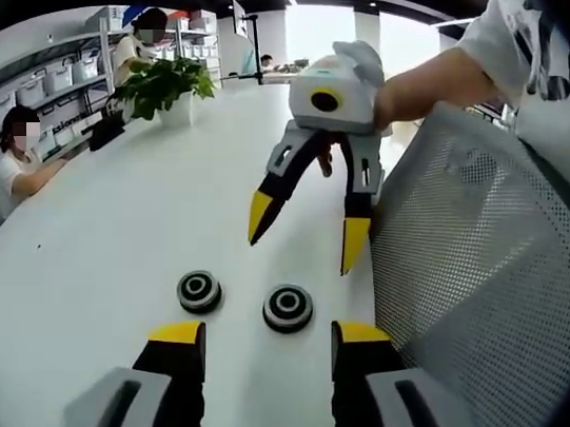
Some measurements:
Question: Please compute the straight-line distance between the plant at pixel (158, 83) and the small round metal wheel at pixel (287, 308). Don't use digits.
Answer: Seven hundred seventy-six millimetres

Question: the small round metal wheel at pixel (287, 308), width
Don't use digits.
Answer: Forty-two millimetres

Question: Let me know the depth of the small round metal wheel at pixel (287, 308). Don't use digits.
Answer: One hundred seventy-six millimetres

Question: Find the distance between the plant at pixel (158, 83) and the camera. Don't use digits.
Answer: Five hundred sixty-one millimetres

